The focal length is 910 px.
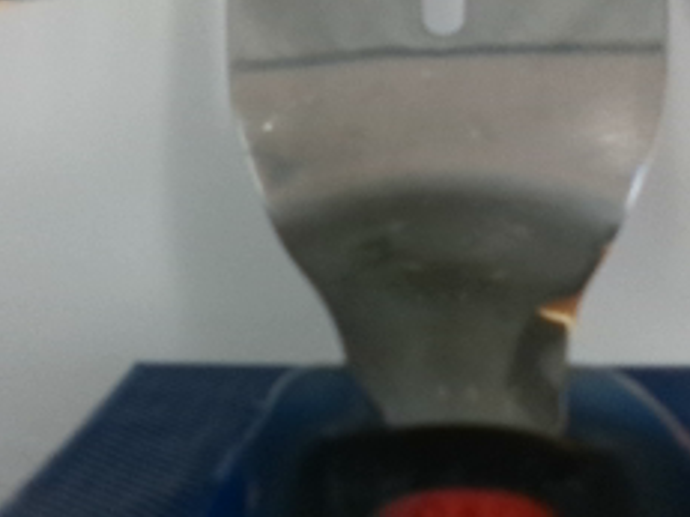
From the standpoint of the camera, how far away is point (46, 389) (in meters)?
0.143

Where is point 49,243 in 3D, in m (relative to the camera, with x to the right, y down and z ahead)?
(-0.048, -0.002, 0.151)

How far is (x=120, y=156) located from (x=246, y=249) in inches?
1.12

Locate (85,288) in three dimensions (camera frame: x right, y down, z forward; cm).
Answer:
(-4.2, 0.5, 14.8)

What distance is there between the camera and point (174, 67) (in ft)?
0.525

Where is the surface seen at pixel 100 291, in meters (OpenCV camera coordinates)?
(-0.039, 0.005, 0.148)

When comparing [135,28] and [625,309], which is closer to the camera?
[625,309]

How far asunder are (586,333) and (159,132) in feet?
0.256

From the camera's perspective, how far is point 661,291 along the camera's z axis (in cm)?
14.4

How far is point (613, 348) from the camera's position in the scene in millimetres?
142

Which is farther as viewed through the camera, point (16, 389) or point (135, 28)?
point (135, 28)

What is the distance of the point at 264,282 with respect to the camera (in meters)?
0.146

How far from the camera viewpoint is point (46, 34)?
16.5 centimetres

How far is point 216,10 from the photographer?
0.164m

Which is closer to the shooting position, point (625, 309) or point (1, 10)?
point (625, 309)

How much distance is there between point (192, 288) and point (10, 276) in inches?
1.18

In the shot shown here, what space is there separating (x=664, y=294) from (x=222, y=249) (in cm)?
7.1

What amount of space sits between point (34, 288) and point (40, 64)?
1.63 inches

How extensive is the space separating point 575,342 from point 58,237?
0.085 meters

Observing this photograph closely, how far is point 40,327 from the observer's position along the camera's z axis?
0.146 metres

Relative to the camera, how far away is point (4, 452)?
0.460ft
